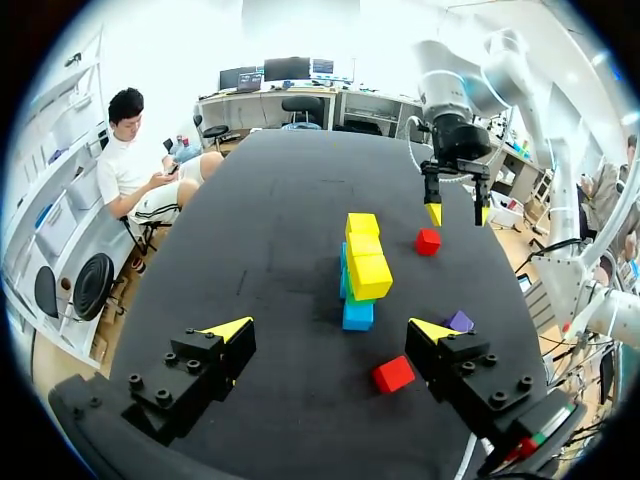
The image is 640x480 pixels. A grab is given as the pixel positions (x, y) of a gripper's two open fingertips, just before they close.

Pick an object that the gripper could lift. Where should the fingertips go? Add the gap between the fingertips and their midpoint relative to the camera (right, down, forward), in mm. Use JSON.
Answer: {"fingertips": [[376, 400], [397, 351]], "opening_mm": 62, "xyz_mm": [62, 142, 190]}

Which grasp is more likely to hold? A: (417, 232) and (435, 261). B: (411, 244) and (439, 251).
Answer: B

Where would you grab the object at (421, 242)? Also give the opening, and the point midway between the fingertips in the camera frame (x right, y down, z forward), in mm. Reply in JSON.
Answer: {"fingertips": [[405, 242], [444, 248]], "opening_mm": 75, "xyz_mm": [159, 2, 325]}

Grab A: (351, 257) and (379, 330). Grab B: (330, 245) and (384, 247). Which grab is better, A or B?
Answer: B

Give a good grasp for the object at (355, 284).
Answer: [[326, 269], [390, 256]]

